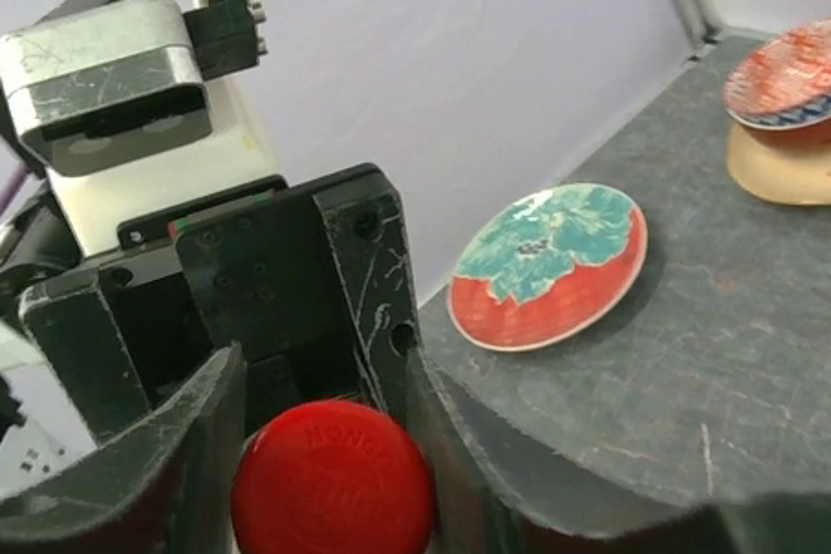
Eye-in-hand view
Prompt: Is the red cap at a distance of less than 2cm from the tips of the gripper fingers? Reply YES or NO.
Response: NO.

